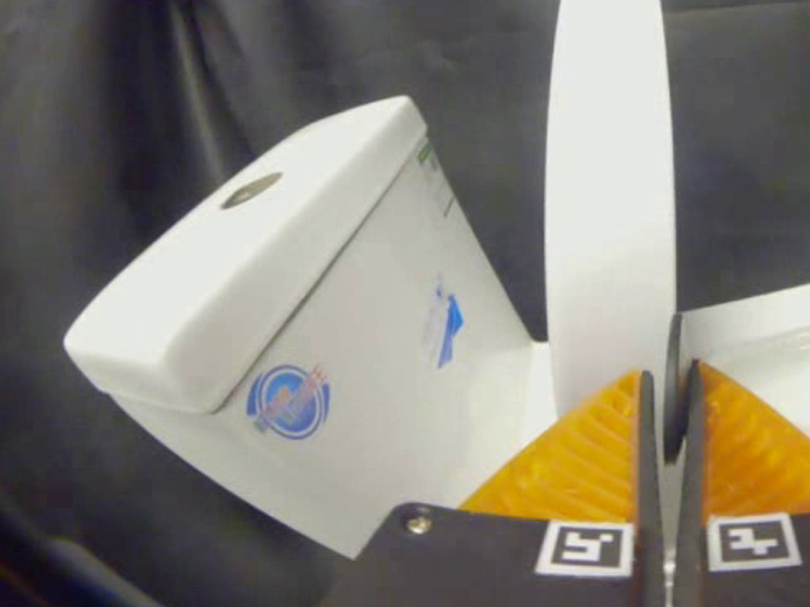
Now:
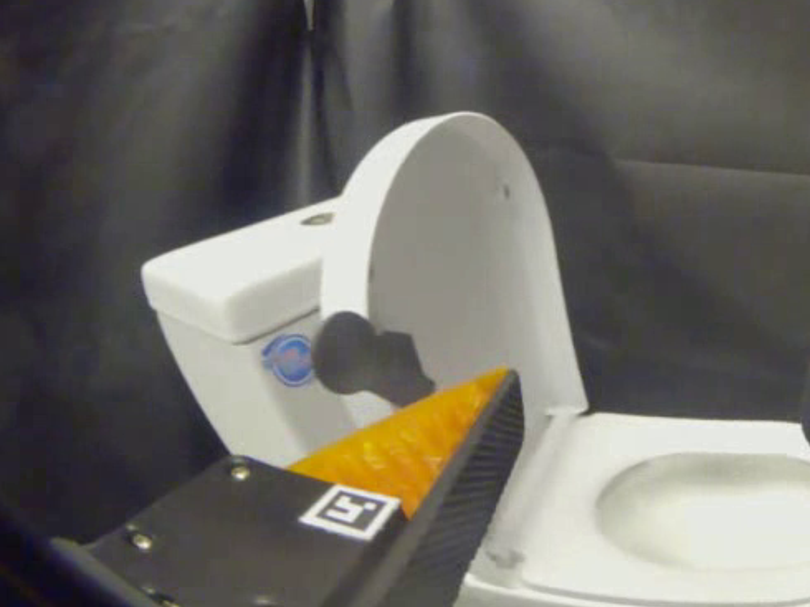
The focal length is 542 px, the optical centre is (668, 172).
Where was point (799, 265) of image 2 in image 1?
[785, 109]
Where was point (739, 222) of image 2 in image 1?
[713, 74]
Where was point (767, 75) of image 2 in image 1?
out of view
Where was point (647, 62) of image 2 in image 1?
out of view
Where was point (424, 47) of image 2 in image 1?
out of view
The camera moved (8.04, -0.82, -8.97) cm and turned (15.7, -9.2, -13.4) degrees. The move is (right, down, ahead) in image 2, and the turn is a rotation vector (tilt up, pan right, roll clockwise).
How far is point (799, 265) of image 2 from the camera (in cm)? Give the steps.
Same point in image 1: (785, 109)
Lens distortion: too large to triangulate
Depth by eye ≈ 80.2 cm
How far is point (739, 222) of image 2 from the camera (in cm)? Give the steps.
Same point in image 1: (713, 74)
Lens distortion: too large to triangulate
Depth by eye ≈ 80.1 cm
